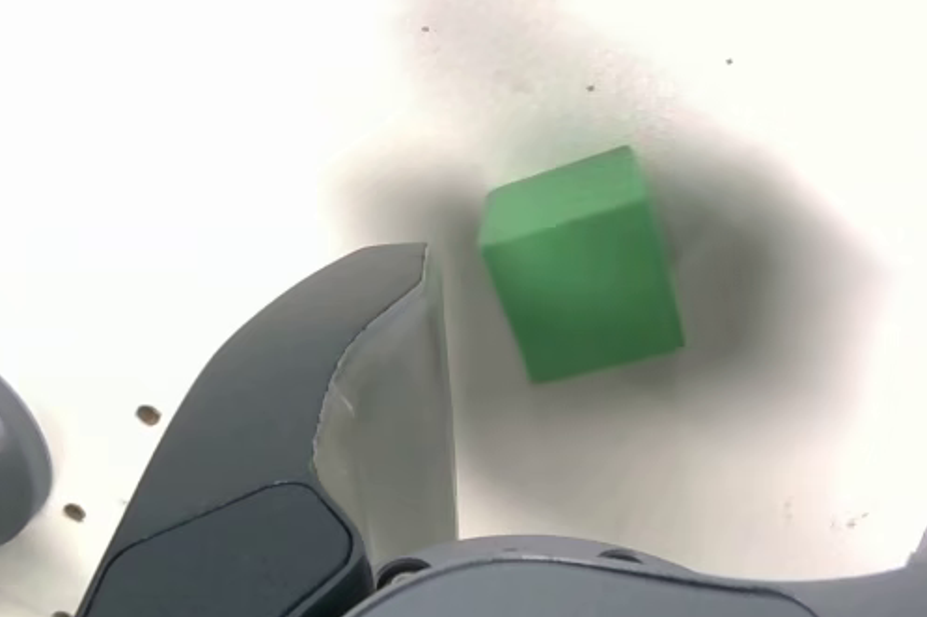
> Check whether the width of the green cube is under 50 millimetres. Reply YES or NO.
YES
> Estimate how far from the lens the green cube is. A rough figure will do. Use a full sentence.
Measured from the camera, the green cube is 163 millimetres away.
